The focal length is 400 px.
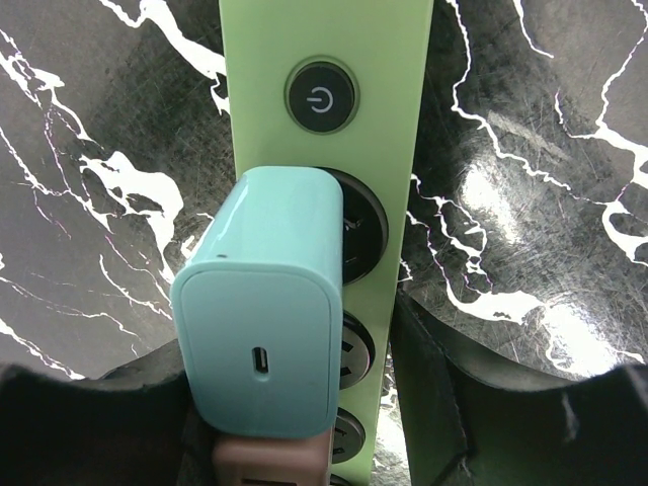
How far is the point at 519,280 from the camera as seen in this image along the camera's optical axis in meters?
0.140

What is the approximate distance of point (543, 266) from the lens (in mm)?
136

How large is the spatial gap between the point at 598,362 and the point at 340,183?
5.15 inches

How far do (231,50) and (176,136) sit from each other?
0.181 feet

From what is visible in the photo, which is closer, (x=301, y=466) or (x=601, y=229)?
(x=301, y=466)

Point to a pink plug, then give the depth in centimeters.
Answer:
[268, 467], 6.4 centimeters

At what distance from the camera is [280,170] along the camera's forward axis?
0.096m

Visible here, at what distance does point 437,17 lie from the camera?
105 millimetres

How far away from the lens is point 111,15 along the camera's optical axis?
117mm

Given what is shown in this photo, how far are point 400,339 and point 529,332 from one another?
6.8 cm

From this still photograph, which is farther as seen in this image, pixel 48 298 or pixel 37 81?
pixel 48 298

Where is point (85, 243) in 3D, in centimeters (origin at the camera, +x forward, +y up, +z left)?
(16.3, 0.2, 10.1)

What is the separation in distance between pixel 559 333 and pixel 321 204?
0.117m

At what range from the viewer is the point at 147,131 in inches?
5.28

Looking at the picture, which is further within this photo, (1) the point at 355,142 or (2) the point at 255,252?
(1) the point at 355,142

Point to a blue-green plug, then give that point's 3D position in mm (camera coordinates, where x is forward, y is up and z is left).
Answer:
(263, 324), at (70, -14, 11)

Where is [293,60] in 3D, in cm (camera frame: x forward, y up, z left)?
(8.8, 4.2, 0.8)

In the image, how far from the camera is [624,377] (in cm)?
3.5

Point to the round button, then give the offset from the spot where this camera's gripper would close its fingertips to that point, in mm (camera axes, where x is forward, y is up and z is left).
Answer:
(321,98), offset (-59, 53, 0)

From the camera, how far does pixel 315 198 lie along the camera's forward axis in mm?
87
